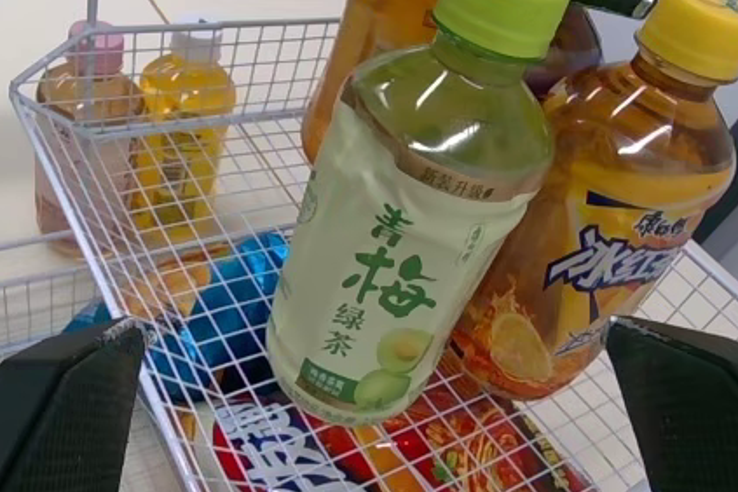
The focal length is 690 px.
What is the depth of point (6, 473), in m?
0.061
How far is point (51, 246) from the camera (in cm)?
43.8
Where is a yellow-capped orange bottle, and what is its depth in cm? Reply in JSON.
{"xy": [613, 238], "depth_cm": 19.8}
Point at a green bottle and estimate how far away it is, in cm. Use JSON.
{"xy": [405, 227], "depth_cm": 17.6}
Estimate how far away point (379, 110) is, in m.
0.170
